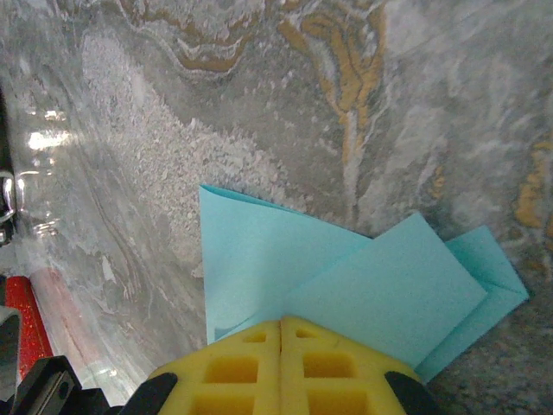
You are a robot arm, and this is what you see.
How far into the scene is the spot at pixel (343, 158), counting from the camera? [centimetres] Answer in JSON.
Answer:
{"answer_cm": 7.1}
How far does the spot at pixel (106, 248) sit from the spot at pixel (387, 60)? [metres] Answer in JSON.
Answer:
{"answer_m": 0.194}
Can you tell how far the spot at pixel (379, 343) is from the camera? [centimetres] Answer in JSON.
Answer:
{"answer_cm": 7.2}
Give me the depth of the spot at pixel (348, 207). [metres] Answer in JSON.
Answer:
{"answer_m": 0.072}
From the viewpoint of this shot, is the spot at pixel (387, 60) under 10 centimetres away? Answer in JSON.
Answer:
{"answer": true}
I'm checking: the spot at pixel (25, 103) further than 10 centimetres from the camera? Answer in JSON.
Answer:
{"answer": true}
